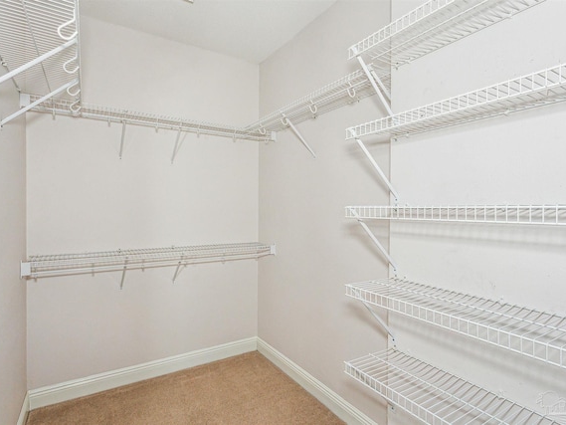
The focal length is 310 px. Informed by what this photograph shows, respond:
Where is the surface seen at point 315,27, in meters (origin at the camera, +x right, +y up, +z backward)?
(0.22, 1.25, -2.07)

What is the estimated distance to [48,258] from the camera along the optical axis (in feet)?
6.12

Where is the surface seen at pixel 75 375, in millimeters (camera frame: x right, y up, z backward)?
(-1379, -1080, -1982)

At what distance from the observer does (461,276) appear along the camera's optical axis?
48.7 inches

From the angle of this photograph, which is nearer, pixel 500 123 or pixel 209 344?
pixel 500 123

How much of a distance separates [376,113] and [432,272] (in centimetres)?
85

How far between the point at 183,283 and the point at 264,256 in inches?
27.3

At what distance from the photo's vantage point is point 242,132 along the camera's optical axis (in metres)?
2.64

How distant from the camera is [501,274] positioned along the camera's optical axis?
43.7 inches

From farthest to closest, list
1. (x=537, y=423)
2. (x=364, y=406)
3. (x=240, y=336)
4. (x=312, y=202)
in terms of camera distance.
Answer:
1. (x=240, y=336)
2. (x=312, y=202)
3. (x=364, y=406)
4. (x=537, y=423)

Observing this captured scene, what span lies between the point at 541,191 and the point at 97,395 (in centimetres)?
264

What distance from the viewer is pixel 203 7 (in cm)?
194

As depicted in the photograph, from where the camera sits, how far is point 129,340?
217 cm

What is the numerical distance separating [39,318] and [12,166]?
0.99 meters

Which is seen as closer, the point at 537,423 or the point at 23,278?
the point at 537,423

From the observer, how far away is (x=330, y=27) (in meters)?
1.94

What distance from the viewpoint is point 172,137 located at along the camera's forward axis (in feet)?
7.63

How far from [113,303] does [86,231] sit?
0.54 meters

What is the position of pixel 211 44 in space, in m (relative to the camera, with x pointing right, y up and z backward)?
(-0.57, 1.32, -2.38)

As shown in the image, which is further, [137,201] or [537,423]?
[137,201]

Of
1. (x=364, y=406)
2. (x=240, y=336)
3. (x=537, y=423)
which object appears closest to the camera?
(x=537, y=423)

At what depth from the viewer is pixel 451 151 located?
1273 millimetres

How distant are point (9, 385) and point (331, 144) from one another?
6.99 feet
